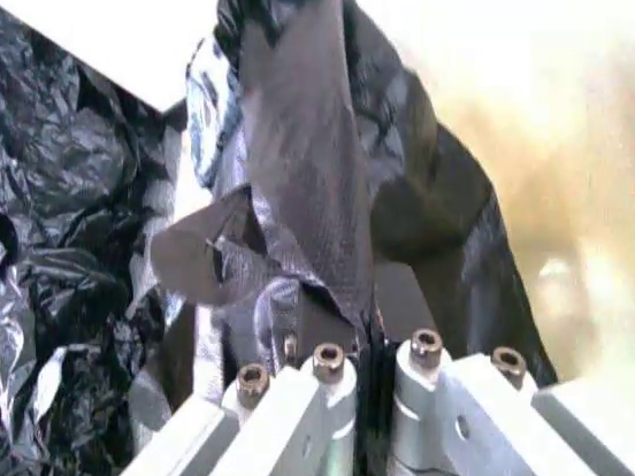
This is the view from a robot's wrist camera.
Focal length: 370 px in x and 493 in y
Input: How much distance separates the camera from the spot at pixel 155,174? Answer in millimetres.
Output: It's about 761 millimetres away.
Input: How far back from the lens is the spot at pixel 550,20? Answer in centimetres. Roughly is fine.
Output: It's 39 centimetres away.
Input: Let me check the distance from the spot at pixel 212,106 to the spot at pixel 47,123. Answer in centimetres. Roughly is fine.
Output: About 63 centimetres.
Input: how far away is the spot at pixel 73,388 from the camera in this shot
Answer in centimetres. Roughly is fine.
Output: 61 centimetres or so.
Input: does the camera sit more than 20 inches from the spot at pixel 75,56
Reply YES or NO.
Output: YES
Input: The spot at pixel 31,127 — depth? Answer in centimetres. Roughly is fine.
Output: 64 centimetres, roughly.
